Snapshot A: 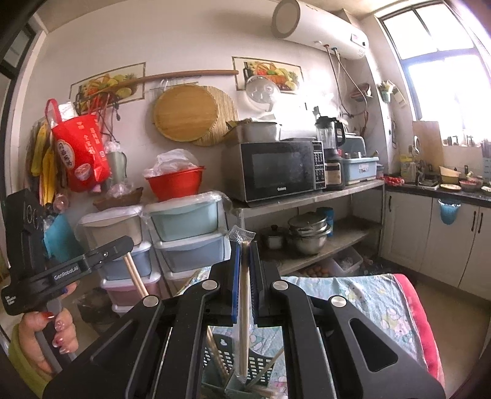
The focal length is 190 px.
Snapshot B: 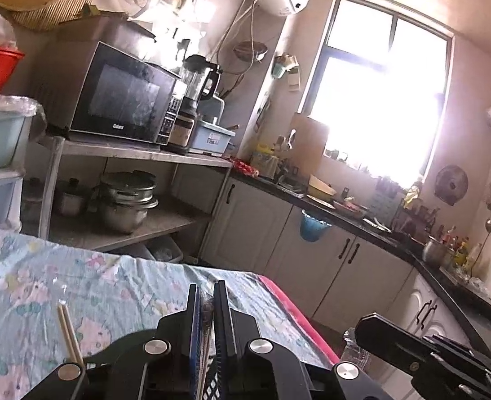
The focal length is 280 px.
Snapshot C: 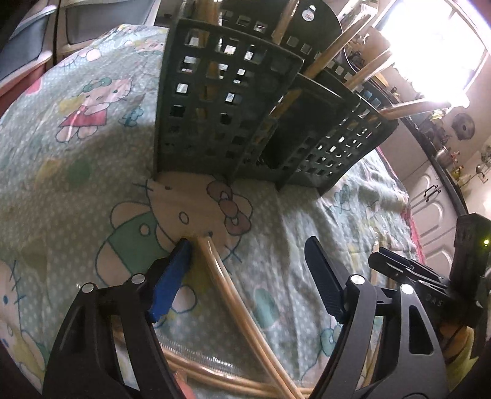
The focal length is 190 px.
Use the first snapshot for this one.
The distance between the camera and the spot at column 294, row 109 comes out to 1.234 meters.
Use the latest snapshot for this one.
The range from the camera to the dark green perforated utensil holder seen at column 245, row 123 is 0.107 meters.
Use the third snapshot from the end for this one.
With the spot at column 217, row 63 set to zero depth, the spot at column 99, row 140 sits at -0.250 meters.
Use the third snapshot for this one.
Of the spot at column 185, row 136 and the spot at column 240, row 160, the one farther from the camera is the spot at column 240, row 160.
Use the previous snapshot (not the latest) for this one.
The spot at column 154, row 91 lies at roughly 0.856 meters from the camera.
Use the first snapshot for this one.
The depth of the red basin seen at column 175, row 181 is 0.749 meters.
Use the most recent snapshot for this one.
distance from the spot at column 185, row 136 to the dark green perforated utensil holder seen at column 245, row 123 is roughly 0.037 meters
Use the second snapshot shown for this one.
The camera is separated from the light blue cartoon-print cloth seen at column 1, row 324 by 0.256 meters.
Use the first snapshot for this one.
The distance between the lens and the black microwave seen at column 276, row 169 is 0.849 meters.
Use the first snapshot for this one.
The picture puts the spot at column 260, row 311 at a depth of 0.067 meters.
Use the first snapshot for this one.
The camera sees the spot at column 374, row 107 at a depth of 1.257 meters.
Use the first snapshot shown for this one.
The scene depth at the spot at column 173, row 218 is 0.743 meters.
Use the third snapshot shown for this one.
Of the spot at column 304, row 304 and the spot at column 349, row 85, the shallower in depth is the spot at column 304, row 304.
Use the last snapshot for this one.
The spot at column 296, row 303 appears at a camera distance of 0.117 meters.
